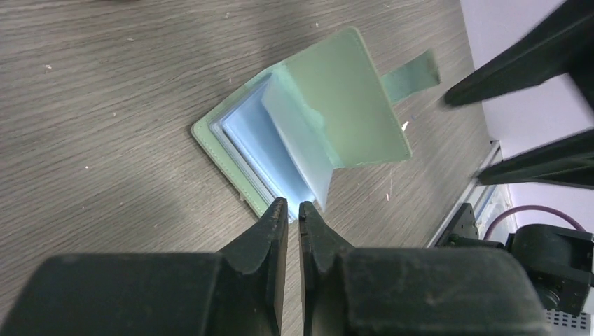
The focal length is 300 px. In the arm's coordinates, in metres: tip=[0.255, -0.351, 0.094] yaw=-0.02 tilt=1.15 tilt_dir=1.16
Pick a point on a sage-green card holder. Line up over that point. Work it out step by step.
Sage-green card holder: pixel (322, 99)
Spot straight below the gripper: (219, 206)
Offset right in the image ≈ 0.063 m
Offset up in the image ≈ 0.080 m
Image right, in the arm's axes = (cos(yaw), sin(yaw)) = (cos(-0.02), sin(-0.02)) = (1.000, -0.020)
Image up, in the arm's axes = (-sin(yaw), cos(yaw)) = (0.020, 1.000)
Move = offset right × image right + offset up × image up = 0.063 × (1.000, -0.020) + 0.080 × (0.020, 1.000) = (0.065, 0.079) m
Goal = tip + move = (0.255, -0.351) + (0.065, 0.079) = (0.320, -0.272) m
Distance to move = √(0.065² + 0.079²) = 0.102 m
Lined up to begin with (within 0.02 m)? 0.102 ≥ 0.02, so no
